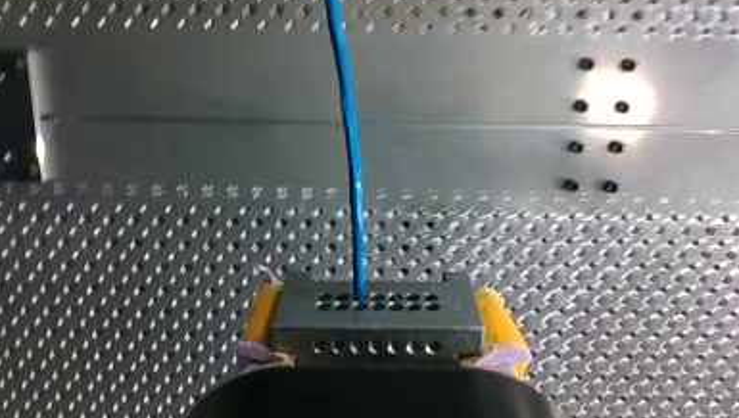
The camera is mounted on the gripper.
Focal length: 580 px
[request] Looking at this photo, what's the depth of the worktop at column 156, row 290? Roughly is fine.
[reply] 48 cm
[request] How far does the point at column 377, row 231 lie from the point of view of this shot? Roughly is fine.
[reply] 46 cm
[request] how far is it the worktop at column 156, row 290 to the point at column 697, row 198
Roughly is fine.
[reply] 44 cm
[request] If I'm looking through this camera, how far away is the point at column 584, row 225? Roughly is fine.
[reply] 46 cm
